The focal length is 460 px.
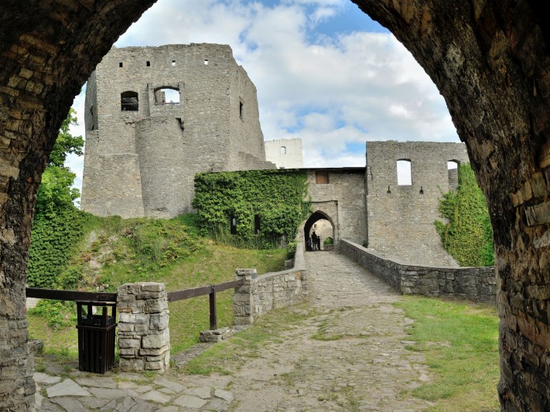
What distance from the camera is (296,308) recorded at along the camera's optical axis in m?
12.6

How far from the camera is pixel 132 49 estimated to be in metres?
29.9

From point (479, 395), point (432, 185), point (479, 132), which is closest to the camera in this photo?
point (479, 132)

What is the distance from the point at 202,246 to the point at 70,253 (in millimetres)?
6324

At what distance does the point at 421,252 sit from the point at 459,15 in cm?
2586

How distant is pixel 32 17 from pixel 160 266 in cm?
1881

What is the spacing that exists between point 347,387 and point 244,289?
4.85 m

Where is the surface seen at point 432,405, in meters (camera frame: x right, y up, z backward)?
(1.90, -2.42, -5.55)

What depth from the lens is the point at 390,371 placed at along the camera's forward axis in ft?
23.1

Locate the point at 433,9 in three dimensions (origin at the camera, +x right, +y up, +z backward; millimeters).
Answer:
(1008, 1250, -2920)

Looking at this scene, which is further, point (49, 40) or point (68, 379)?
point (68, 379)

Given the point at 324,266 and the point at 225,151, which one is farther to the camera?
the point at 225,151

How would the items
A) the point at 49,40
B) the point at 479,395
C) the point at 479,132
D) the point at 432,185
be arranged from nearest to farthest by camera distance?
the point at 479,132
the point at 49,40
the point at 479,395
the point at 432,185

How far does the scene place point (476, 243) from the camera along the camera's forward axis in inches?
1079

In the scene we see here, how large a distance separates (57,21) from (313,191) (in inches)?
934

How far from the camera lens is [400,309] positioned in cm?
1147

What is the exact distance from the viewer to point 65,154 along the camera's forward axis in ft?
75.6

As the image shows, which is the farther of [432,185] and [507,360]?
[432,185]

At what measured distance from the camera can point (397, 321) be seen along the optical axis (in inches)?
402

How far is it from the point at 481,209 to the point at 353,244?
9867mm

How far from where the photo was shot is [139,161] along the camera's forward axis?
28433 mm

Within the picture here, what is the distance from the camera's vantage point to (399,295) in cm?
1337

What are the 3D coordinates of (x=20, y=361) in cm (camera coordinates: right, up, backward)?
(-279, -171, -502)
